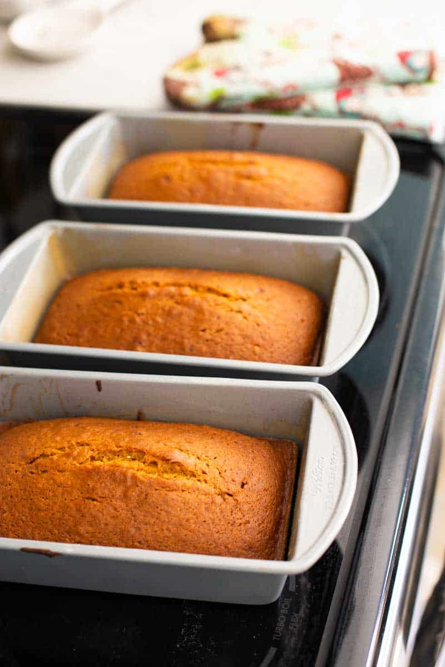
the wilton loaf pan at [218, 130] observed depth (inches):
37.0
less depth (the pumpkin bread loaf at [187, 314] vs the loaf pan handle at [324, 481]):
loaf pan handle
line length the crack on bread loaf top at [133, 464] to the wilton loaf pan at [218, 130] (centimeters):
37.7
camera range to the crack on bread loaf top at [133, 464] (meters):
0.672
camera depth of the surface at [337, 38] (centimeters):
98.7
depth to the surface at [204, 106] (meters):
0.980
